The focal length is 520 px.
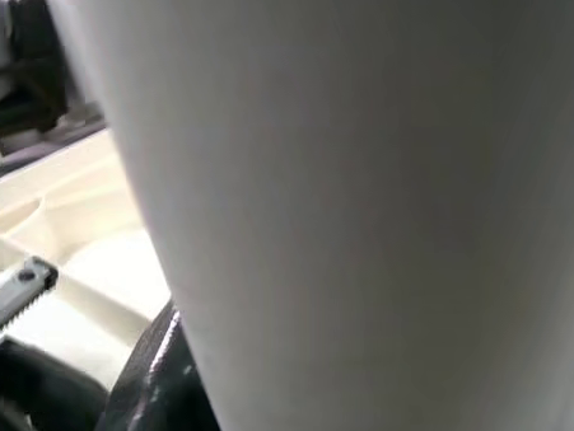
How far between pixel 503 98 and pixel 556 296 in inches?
0.91

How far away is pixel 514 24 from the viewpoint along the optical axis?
0.04 m

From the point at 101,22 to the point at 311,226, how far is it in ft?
0.09

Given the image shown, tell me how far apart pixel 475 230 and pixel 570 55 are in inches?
0.67

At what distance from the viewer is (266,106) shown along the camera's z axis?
0.04 meters

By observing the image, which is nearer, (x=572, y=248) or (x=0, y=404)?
(x=572, y=248)

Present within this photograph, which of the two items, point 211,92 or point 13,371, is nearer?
point 211,92

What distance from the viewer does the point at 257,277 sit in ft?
0.17

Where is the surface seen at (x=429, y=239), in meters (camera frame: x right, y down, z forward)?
(0.013, 0.002, 0.047)

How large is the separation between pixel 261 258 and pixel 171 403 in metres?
0.02

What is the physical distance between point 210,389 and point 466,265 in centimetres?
3.3

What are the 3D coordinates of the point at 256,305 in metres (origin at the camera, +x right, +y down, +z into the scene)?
(-0.003, 0.009, 0.055)

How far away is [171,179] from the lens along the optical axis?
52 millimetres

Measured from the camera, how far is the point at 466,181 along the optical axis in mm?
44

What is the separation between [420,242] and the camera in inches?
1.85

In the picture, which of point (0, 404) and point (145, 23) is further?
point (0, 404)

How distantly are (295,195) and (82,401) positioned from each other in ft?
0.57

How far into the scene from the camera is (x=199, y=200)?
51 millimetres

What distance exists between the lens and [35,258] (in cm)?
21.8

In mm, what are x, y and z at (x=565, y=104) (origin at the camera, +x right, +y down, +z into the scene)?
(23, -9, 40)

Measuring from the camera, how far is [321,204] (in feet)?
0.15
